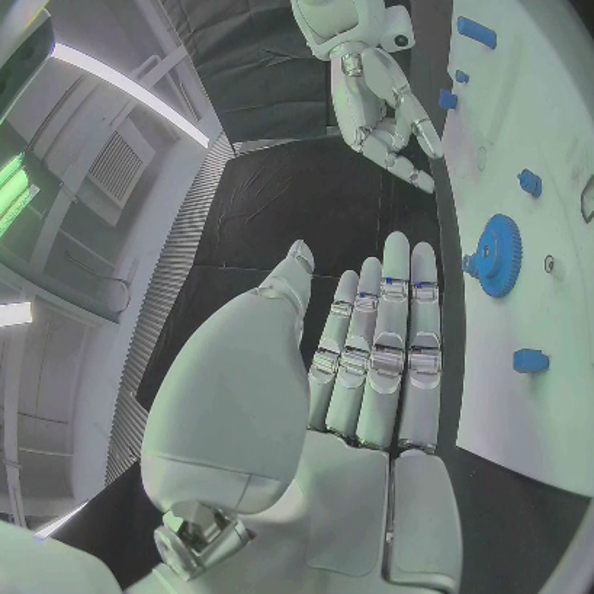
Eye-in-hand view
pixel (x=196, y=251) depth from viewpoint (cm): 122
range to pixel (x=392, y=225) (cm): 76
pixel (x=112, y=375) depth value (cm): 121
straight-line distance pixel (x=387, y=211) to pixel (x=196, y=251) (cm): 116
